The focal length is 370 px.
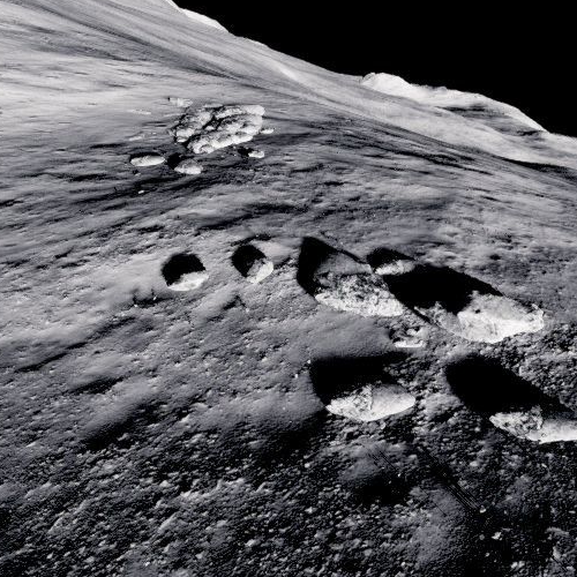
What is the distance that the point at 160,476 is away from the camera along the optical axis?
13.7 ft

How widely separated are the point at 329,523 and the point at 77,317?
5627 mm

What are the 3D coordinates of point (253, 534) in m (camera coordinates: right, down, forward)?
(-0.34, 2.45, 3.52)

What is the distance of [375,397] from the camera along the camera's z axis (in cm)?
464

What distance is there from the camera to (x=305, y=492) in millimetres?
3830

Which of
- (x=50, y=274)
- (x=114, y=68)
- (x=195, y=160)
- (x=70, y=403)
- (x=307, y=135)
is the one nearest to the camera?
(x=70, y=403)

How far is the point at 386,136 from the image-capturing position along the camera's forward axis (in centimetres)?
1937

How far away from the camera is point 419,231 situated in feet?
28.9

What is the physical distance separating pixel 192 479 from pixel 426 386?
322cm

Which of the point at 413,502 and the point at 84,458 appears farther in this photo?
the point at 84,458

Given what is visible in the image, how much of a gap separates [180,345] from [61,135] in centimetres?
1309

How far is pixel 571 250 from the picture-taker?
9240mm

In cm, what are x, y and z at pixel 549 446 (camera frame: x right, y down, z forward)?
(316, 190, 408)

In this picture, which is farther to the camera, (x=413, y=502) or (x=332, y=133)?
(x=332, y=133)

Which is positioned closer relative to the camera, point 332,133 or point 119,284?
point 119,284

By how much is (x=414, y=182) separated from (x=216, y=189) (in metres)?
6.21

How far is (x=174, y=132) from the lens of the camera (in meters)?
14.9

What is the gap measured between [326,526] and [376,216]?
768 centimetres

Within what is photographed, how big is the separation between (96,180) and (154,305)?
6.93 meters

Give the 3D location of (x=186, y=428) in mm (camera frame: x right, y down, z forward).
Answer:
(-1294, 1804, 4713)

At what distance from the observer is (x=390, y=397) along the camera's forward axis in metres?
4.62

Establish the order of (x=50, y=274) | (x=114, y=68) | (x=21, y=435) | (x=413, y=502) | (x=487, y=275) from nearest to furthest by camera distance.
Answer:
1. (x=413, y=502)
2. (x=21, y=435)
3. (x=487, y=275)
4. (x=50, y=274)
5. (x=114, y=68)

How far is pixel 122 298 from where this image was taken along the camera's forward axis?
23.5ft
